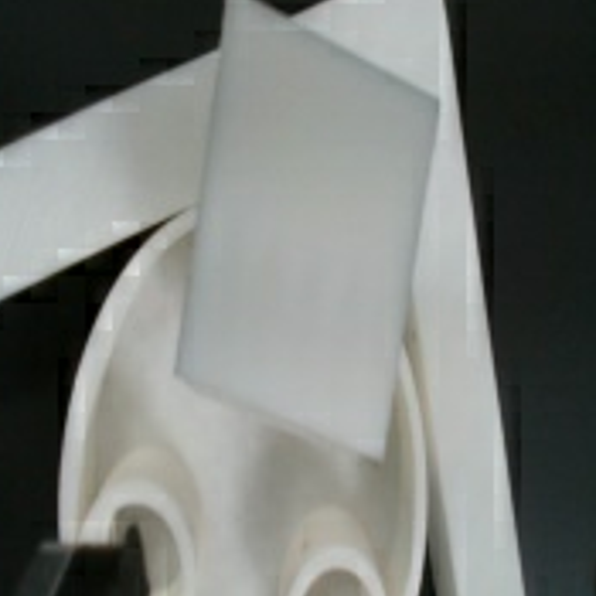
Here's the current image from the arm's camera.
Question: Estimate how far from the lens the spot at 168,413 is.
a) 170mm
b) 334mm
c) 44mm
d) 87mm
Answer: a

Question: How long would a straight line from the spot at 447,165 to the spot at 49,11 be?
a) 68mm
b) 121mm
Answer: b

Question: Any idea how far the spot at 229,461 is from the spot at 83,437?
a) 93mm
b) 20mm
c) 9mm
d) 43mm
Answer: d

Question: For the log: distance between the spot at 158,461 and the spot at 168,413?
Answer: 10mm

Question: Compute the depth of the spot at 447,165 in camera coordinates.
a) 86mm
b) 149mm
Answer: b

